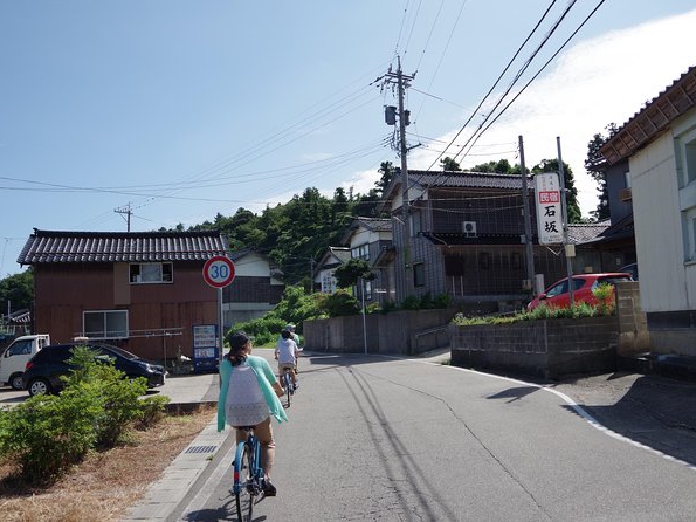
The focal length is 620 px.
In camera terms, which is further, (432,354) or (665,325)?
(432,354)

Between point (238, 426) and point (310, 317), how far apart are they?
130ft

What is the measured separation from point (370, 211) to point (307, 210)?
7.99 metres

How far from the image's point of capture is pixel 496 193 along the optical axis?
107 ft

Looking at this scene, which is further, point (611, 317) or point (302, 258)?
point (302, 258)

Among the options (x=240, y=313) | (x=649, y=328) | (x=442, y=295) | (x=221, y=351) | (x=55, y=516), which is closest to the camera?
(x=55, y=516)

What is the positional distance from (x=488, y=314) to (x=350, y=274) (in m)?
8.89

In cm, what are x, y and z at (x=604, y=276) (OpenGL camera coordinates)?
(736, -45, -1777)

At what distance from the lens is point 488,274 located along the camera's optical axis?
3055 centimetres

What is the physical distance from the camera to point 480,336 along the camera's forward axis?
1779cm

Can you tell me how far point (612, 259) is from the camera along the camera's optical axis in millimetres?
30475

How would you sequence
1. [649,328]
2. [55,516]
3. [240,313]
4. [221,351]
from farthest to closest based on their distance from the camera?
[240,313]
[649,328]
[221,351]
[55,516]

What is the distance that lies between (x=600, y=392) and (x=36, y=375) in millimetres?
14354

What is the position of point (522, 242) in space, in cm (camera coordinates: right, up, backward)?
(862, 90, -3056)

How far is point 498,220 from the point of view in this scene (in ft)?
107

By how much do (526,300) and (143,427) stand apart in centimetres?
2291

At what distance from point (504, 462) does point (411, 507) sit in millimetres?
1823

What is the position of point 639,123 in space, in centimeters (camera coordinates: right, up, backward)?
(598, 282, -1269)

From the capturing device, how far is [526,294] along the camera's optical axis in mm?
30592

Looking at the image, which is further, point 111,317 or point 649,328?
point 111,317

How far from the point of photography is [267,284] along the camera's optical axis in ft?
199

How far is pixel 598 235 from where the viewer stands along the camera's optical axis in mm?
29883

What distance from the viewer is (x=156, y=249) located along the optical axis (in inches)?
950
